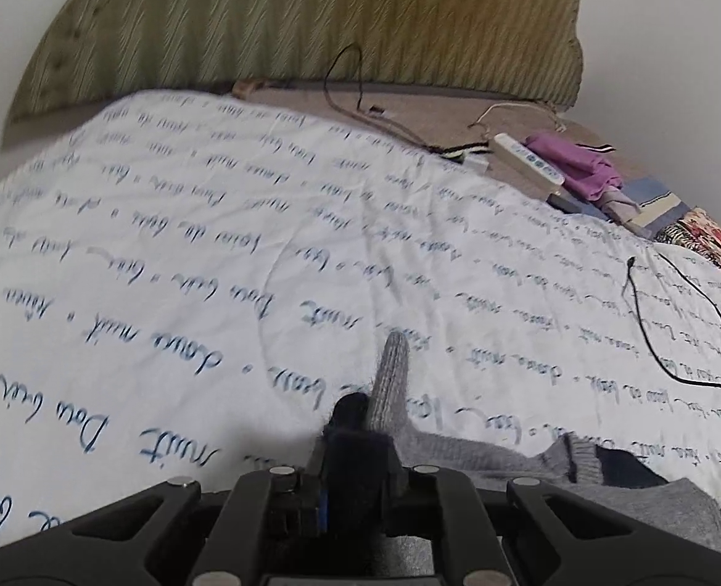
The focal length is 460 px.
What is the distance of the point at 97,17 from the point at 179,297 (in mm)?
557

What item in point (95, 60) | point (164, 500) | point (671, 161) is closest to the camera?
point (164, 500)

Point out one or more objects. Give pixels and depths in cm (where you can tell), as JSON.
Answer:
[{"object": "white bedspread", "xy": [174, 273], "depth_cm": 32.6}, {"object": "black cord", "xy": [679, 379]}]

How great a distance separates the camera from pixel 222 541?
6.7 cm

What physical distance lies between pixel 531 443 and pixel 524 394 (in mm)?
46

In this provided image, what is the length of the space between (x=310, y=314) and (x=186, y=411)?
122mm

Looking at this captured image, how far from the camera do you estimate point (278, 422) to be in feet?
0.861

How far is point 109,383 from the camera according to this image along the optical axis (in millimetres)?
239

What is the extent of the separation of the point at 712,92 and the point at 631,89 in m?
0.396

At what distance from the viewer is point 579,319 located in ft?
1.451

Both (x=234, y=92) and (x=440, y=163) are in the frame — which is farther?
(x=234, y=92)

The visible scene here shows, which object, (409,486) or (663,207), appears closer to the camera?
(409,486)

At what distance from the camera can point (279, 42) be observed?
792mm

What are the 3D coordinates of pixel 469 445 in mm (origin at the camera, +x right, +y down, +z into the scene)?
(71, 98, 284)

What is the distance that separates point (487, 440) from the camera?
0.963ft

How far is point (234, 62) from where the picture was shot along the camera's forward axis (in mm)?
759

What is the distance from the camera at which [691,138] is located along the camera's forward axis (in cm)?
157.0

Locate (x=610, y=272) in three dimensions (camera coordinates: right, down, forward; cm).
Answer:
(33.4, -3.3, 55.8)
